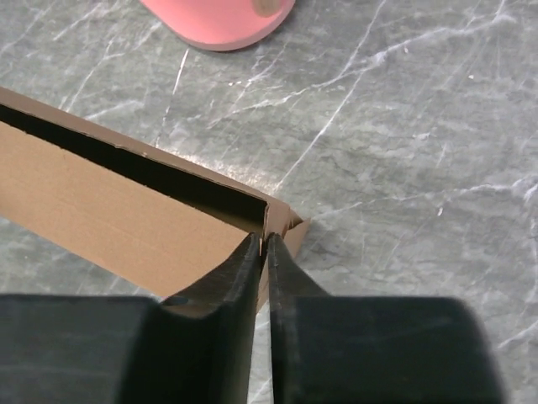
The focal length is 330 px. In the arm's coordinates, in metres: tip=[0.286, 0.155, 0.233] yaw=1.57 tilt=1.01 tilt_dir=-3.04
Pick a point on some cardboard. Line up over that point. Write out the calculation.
Cardboard: at (152, 216)
Going straight down, the gripper lands at: (305, 242)
Gap right in the image ≈ -0.075 m
Gap up in the image ≈ 0.015 m
Image right, in the arm's axes = (cos(yaw), sin(yaw)) = (cos(1.57), sin(1.57)) = (0.001, 1.000)
Image up, in the arm's axes = (-sin(yaw), cos(yaw)) = (-1.000, 0.001)
Move = gap right × image right + gap up × image up = -0.075 × (0.001, 1.000) + 0.015 × (-1.000, 0.001) = (-0.015, -0.075) m
New position = tip + move = (0.286, 0.155) + (-0.015, -0.075) = (0.271, 0.080) m
Length of the move = √((-0.015)² + (-0.075)²) = 0.076 m
Lined up before moving (within 0.02 m)? 0.076 ≥ 0.02, so no
